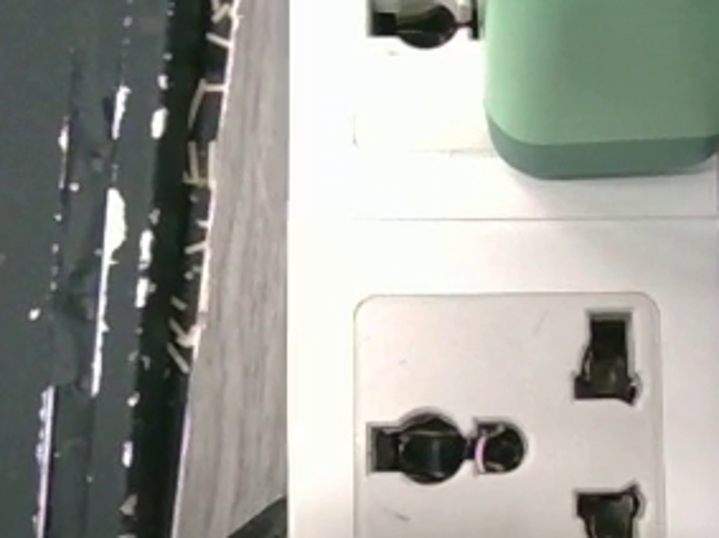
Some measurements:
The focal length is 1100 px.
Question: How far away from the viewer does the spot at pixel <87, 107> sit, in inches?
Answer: around 9.1 in

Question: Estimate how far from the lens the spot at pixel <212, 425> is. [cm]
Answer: around 22.6 cm

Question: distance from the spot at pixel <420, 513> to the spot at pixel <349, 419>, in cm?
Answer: around 1.3 cm

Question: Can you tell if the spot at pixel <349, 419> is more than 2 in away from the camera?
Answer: yes

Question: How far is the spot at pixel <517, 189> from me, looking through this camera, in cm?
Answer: around 11.9 cm

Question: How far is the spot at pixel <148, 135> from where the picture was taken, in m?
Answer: around 0.228 m

